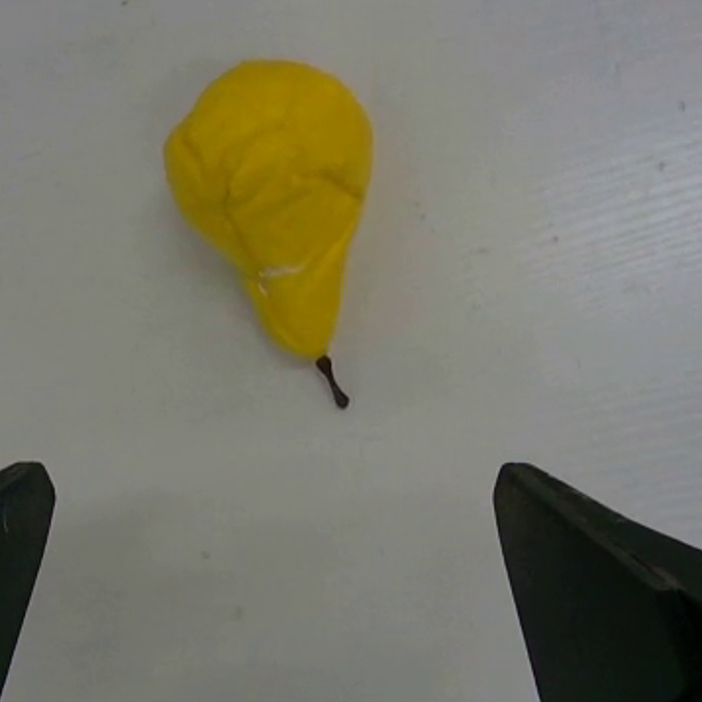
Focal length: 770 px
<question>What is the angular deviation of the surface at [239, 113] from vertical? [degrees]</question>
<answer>72</answer>
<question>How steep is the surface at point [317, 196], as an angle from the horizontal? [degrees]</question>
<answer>51</answer>
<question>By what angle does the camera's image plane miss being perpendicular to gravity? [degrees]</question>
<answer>8</answer>
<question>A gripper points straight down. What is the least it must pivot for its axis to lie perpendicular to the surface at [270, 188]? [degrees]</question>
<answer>24</answer>
